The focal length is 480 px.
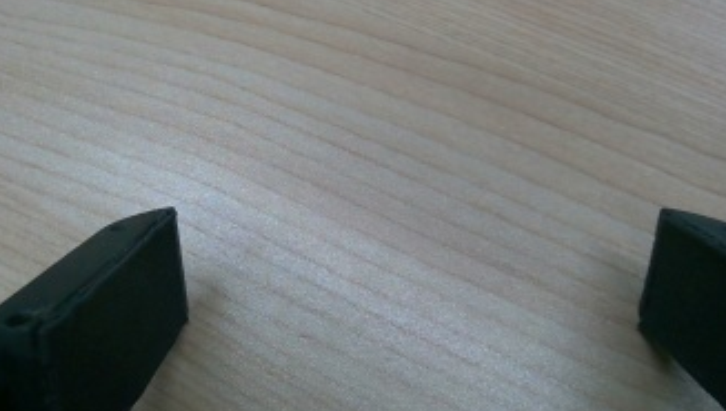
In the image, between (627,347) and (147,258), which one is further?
(627,347)

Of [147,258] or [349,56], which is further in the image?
[349,56]

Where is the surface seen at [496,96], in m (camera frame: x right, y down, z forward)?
(0.034, -0.028, 0.121)

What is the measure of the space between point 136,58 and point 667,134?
0.449 ft

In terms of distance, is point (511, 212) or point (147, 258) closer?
point (147, 258)

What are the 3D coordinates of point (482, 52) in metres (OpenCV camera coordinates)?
(0.032, -0.041, 0.127)

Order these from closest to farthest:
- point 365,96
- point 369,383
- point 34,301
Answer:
point 34,301, point 369,383, point 365,96

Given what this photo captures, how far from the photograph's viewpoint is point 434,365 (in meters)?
0.094

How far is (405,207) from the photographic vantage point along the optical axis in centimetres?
10.9

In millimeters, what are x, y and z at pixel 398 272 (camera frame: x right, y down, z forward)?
(8, 14, 102)

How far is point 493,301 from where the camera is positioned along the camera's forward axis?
0.327ft

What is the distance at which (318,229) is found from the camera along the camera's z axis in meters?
0.107

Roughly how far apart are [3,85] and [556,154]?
14.1cm

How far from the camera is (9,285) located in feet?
0.336

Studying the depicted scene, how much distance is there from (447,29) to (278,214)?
0.069 m

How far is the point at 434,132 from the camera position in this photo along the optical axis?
0.117 m

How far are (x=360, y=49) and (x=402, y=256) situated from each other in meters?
0.059

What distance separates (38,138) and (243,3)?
64 mm

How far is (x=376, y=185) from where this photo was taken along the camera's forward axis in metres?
0.111

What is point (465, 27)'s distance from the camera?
0.131 meters

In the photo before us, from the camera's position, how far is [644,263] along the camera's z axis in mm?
102

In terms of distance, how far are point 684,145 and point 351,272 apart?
8.6 centimetres

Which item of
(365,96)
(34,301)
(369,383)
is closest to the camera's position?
(34,301)
